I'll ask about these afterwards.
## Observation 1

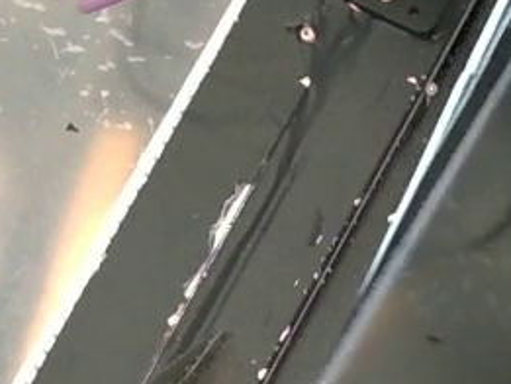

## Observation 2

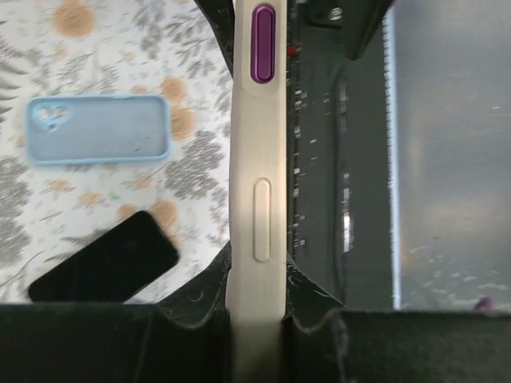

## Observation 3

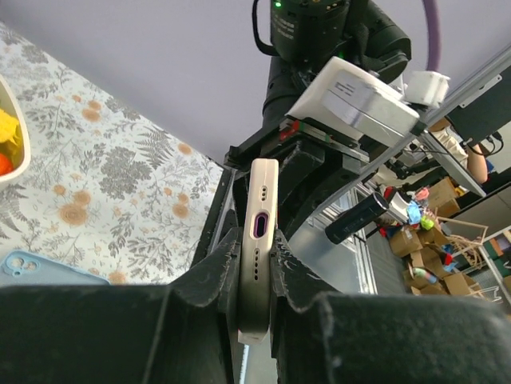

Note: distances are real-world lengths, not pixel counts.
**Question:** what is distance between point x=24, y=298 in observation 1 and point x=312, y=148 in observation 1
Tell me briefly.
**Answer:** They're about 19.3 centimeters apart.

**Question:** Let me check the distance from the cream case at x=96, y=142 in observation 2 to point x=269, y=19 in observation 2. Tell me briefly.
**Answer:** Approximately 35.7 centimeters.

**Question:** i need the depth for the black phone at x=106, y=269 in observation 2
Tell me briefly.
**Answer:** Roughly 36.5 centimeters from the viewpoint.

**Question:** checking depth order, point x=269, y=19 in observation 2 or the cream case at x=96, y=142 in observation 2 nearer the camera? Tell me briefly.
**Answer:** Point x=269, y=19 in observation 2 is nearer the lens.

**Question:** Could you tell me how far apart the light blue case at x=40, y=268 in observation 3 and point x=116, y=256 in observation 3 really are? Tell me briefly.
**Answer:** Roughly 11.5 centimeters.

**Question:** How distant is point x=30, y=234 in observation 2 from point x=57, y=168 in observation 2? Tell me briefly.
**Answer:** They're about 7.5 centimeters apart.

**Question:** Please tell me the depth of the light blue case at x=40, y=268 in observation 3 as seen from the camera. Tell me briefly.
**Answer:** 46.2 centimeters from the camera.

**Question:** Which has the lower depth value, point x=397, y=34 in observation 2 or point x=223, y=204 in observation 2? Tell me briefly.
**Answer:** Point x=223, y=204 in observation 2 is in front.

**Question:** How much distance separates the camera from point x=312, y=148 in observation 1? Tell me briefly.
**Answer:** Estimated at 45.7 centimeters.

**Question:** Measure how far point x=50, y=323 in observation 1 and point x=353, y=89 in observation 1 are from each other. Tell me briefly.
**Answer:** Around 22.7 centimeters, point to point.

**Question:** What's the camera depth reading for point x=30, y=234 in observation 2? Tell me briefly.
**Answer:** Roughly 36.7 centimeters from the viewpoint.

